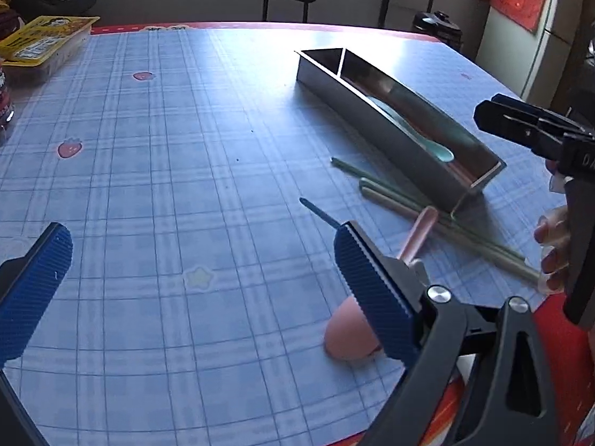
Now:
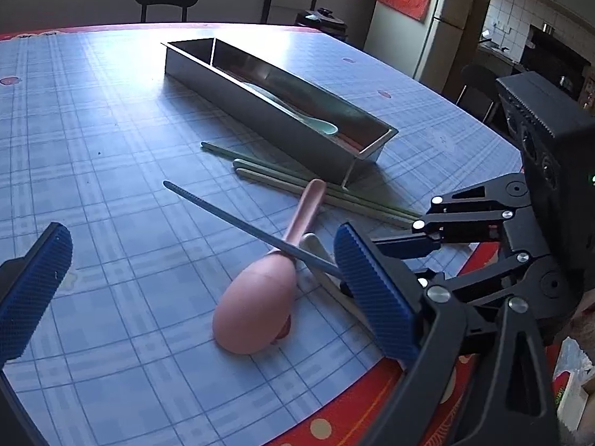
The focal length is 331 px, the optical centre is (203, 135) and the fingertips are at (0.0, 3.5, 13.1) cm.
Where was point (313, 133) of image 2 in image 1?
[430, 159]
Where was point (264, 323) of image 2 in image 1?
[366, 335]
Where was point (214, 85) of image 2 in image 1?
[343, 98]
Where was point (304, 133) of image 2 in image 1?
[422, 158]
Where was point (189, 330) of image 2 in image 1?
[304, 334]
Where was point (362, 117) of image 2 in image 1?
[475, 145]
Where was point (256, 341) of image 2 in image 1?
[356, 350]
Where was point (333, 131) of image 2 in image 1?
[449, 158]
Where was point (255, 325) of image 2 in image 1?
[358, 337]
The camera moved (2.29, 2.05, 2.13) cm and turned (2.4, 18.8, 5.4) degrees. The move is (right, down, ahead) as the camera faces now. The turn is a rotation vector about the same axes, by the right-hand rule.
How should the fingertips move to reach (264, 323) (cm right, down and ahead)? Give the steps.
Match in image 1: (366, 335)
Lens distortion: too large to triangulate
Depth by eye ≈ 14.4 cm
Right of the camera ≈ 3.0 cm
Down from the camera ≈ 9.4 cm
Offset = (right, down, depth) - fingertips = (3.0, 9.4, 14.4) - (0.0, 3.5, 13.1) = (3.0, 5.9, 1.3) cm
Between the fingers? no
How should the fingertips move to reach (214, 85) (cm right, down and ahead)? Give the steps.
Match in image 1: (343, 98)
Lens distortion: too large to triangulate
Depth by eye ≈ 35.6 cm
Right of the camera = (x - centre x) * depth / focal length = (214 - 203) * 35.6 / 331 = 1.2 cm
Down from the camera = (y - centre y) * depth / focal length = (85 - 135) * 35.6 / 331 = -5.4 cm
Offset = (right, down, depth) - fingertips = (1.2, -5.4, 35.6) - (0.0, 3.5, 13.1) = (1.2, -8.9, 22.5) cm
Between the fingers? no
